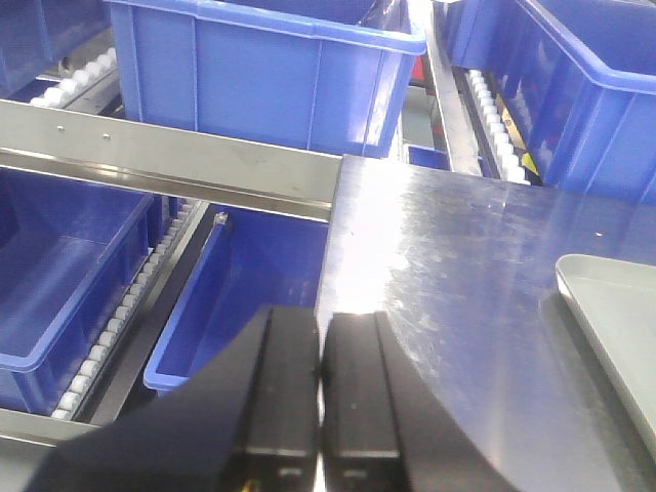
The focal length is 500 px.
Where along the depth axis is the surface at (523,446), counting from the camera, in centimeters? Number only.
26.3
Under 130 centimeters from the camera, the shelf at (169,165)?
yep
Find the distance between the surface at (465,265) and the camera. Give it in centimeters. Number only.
40.2
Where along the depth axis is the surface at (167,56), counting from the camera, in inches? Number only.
21.9
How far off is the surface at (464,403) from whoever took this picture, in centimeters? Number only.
28.2
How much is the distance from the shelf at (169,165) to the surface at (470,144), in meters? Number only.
0.388
